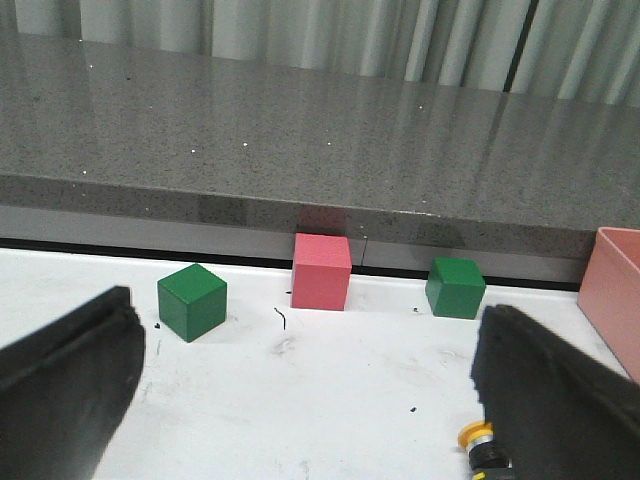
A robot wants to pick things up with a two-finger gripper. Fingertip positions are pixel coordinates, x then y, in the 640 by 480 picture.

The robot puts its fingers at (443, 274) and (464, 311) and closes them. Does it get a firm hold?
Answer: No

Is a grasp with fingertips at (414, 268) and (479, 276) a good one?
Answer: No

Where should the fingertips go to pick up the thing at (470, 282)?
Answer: [[418, 290], [488, 299]]

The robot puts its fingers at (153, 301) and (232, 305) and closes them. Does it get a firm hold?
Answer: Yes

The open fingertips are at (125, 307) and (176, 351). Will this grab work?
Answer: No

